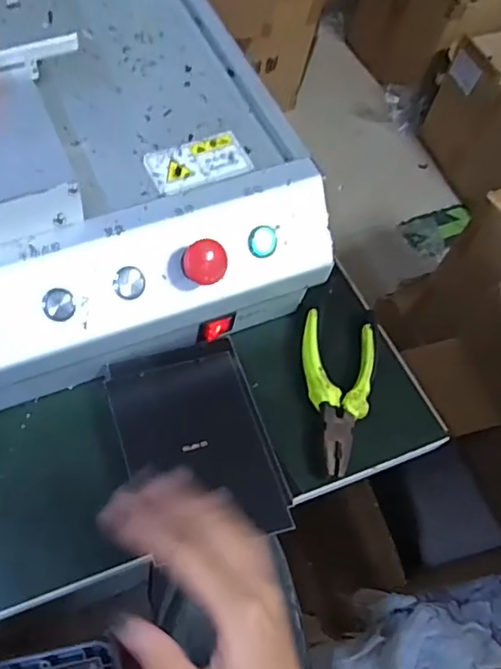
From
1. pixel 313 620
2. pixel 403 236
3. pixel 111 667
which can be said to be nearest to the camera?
pixel 111 667

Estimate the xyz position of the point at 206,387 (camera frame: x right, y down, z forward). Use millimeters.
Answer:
(-36, 44, 405)

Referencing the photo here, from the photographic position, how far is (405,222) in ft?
5.694

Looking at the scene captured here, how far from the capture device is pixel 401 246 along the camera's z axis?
1654mm

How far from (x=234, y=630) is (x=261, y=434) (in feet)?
0.605

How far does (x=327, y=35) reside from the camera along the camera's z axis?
6.806 feet

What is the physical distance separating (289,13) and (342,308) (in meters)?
1.407

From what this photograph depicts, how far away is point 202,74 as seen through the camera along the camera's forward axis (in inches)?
17.76

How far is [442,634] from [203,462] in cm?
34.8

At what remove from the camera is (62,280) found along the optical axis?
0.339 metres

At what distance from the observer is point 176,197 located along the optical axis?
37.9cm

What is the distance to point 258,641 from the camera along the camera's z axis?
21.8 centimetres

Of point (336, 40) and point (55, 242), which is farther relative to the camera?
point (336, 40)

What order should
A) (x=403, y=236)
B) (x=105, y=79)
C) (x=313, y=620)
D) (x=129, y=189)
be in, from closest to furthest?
1. (x=129, y=189)
2. (x=105, y=79)
3. (x=313, y=620)
4. (x=403, y=236)

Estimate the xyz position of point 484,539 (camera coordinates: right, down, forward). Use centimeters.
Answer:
(37.8, 34.6, 87.6)

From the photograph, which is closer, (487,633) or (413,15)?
(487,633)

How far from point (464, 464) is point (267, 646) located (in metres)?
0.787

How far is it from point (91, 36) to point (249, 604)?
43.8 centimetres

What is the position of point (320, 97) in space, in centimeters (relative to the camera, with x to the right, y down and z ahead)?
(18.9, -69.9, 192.9)

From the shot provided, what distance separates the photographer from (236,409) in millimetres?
399

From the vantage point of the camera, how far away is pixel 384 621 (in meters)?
0.558

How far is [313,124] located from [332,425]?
63.57 inches

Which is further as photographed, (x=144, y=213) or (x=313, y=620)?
(x=313, y=620)
